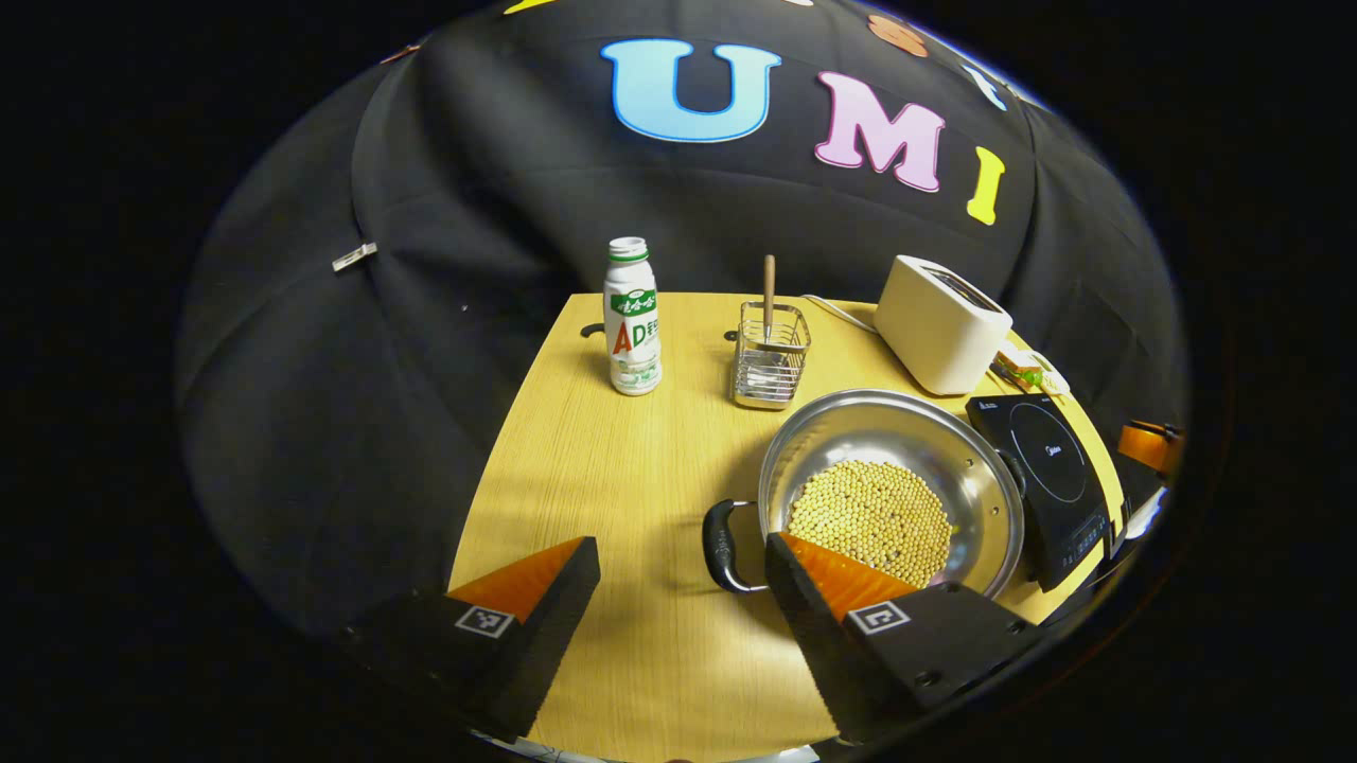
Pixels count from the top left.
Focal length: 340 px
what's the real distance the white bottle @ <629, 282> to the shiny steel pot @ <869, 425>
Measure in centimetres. Approximately 29.0 centimetres.
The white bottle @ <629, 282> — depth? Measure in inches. Approximately 12.1 inches.
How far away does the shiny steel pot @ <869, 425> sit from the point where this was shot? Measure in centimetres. Approximately 31.8 centimetres.
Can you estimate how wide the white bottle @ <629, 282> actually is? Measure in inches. Approximately 2.0 inches.
